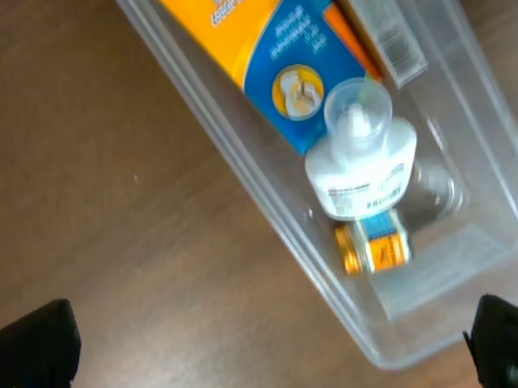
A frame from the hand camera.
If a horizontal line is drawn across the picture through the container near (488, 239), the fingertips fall below it.
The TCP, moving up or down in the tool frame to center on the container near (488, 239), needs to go 9.2 centimeters down.
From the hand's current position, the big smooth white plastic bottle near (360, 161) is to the right.
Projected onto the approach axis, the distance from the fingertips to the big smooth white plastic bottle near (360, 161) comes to 11.9 centimeters.
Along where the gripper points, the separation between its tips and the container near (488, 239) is 16.4 centimeters.
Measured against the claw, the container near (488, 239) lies right.
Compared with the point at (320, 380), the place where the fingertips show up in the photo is higher.
